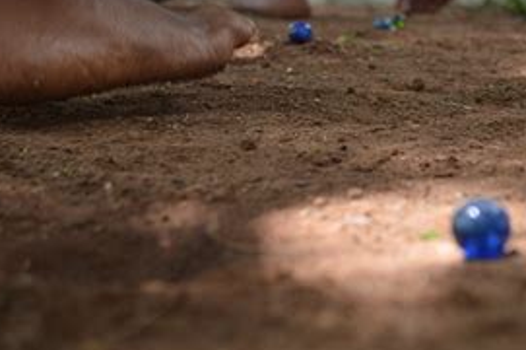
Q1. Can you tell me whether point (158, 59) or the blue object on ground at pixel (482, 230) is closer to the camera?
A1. the blue object on ground at pixel (482, 230)

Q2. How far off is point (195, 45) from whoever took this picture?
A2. 19.8 inches

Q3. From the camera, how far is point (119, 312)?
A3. 15.8 inches

